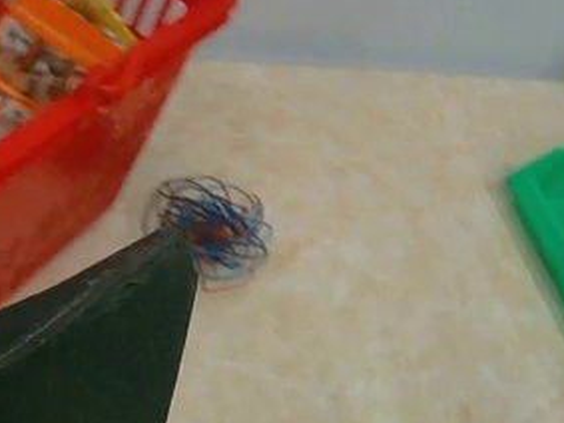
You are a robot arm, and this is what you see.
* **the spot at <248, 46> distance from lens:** 86.1 cm
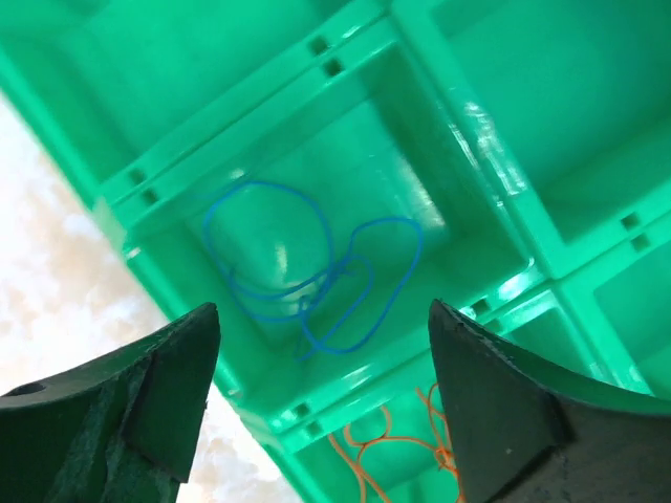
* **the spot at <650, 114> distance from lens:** 22.0 cm
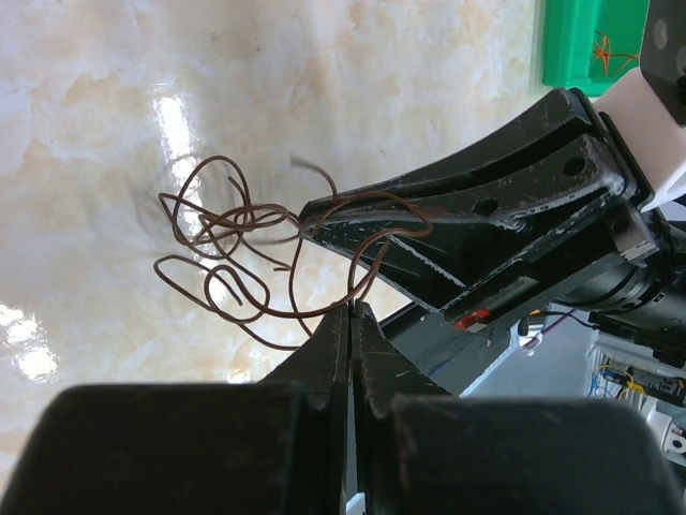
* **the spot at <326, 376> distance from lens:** 8.3 cm
